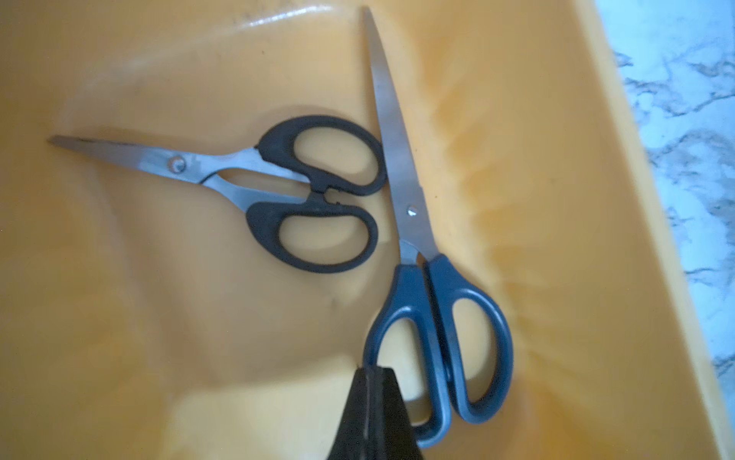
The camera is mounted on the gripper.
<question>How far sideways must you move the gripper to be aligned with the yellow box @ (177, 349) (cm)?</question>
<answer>7.4 left</answer>
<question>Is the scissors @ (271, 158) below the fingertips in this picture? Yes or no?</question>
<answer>no</answer>
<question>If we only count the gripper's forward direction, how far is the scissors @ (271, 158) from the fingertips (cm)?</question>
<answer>4.2</answer>
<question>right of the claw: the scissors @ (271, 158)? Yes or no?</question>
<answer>no</answer>
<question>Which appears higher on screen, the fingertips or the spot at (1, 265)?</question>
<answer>the spot at (1, 265)</answer>
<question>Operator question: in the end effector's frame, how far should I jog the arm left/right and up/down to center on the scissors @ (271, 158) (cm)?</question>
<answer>4.0 left and 6.7 up</answer>
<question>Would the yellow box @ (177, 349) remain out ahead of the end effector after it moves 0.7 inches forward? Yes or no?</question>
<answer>no</answer>
